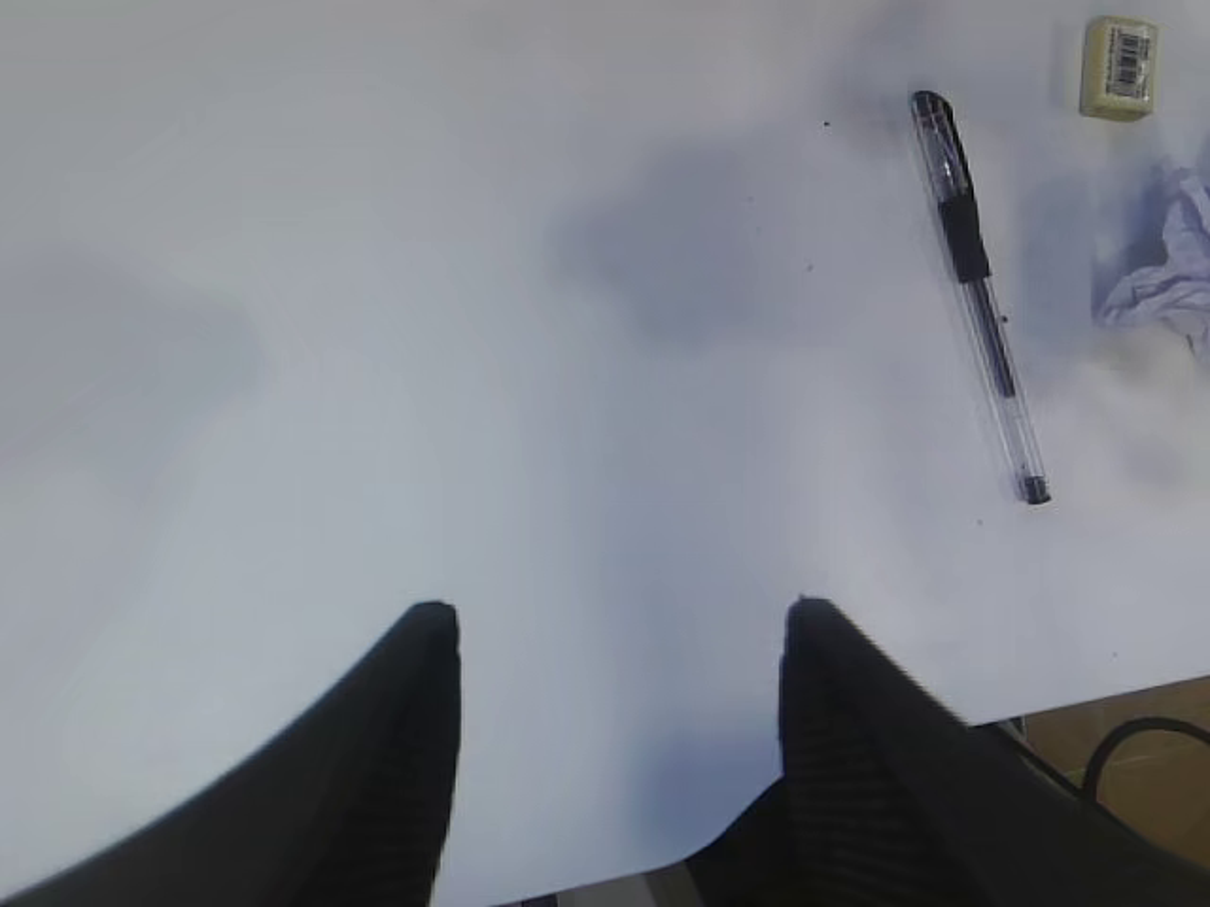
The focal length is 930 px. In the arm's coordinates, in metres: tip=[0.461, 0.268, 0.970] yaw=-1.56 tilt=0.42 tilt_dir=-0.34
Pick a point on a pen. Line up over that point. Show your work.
Pen: at (931, 108)
Going straight down, the gripper lands at: (526, 533)
Gap right in the image: about 0.140 m
Gap up in the image: about 0.148 m
Image right, in the arm's axes = (cos(yaw), sin(yaw)) = (cos(-1.56), sin(-1.56)) = (0.011, -1.000)
Image up, in the arm's axes = (-sin(yaw), cos(yaw)) = (1.000, 0.011)
Move = gap right * image right + gap up * image up = 0.140 * (0.011, -1.000) + 0.148 * (1.000, 0.011) = (0.150, -0.138) m
Goal = tip + move = (0.461, 0.268) + (0.150, -0.138) = (0.611, 0.130) m
Distance to move = sqrt(0.150^2 + (-0.138)^2) = 0.204 m
Lined up before the move (within 0.02 m)? 0.204 >= 0.02, so no
